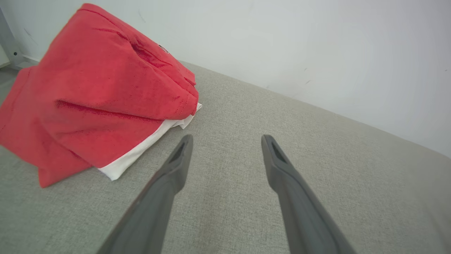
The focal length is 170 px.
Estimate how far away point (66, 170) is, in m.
0.156
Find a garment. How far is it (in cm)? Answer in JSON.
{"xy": [91, 102], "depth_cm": 13.3}
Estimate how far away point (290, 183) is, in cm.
7.2
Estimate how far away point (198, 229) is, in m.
0.160
